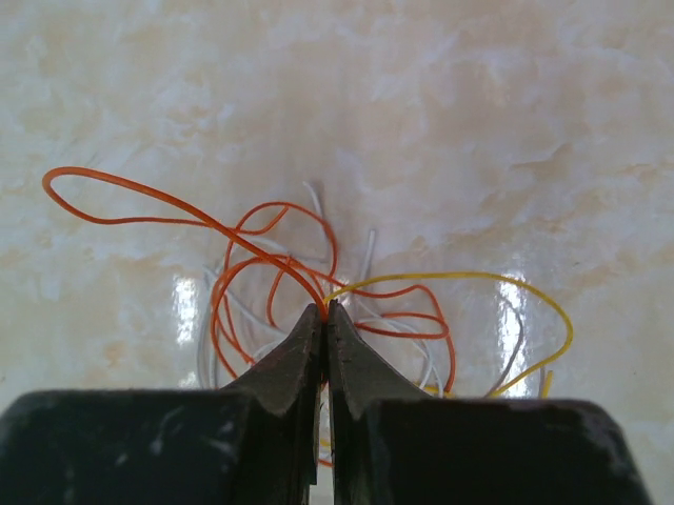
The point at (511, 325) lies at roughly 193 millimeters from the camera.
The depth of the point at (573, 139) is 191 millimeters.
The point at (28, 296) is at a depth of 238 millimeters.
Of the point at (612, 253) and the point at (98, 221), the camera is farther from the point at (98, 221).
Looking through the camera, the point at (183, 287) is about 222 millimeters away.
